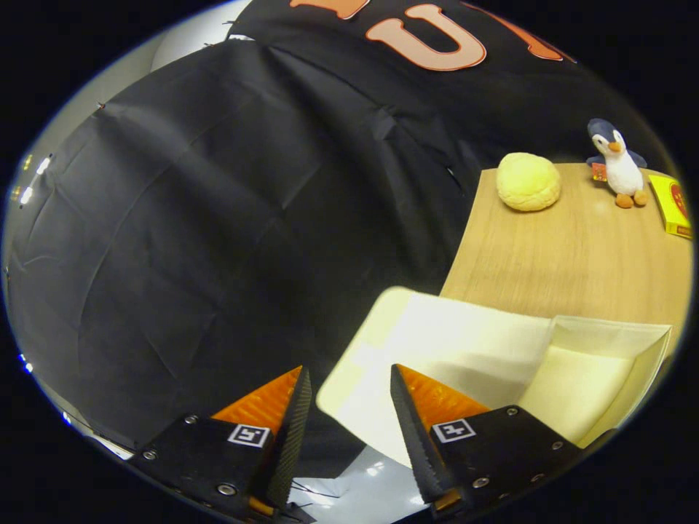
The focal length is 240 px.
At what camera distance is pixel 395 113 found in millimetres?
737

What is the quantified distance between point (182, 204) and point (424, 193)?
2.863ft

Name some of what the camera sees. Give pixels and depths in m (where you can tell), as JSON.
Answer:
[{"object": "penguin toy", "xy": [617, 164]}, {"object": "yellow carton", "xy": [671, 206]}, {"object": "wooden table", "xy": [571, 255]}, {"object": "round yellow plush", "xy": [528, 182], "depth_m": 0.372}]

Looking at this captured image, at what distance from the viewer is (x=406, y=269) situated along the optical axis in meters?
0.950

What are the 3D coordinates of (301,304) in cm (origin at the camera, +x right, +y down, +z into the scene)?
(-14.4, 14.7, 70.0)

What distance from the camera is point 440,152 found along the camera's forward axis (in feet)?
2.674

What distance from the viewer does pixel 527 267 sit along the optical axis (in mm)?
390

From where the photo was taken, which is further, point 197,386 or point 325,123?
point 325,123

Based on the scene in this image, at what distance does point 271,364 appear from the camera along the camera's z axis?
2.099ft

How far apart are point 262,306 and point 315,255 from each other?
0.237 meters

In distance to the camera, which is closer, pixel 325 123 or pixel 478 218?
pixel 478 218

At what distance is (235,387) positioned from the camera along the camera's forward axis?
0.571 meters

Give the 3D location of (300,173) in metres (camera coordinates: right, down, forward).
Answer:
(-0.152, -0.319, 0.691)

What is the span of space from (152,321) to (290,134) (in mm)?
765

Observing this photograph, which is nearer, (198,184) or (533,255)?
(533,255)

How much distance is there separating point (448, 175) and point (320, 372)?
3.310ft

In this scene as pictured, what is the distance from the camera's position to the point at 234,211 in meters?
0.595

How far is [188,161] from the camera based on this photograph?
1.677ft
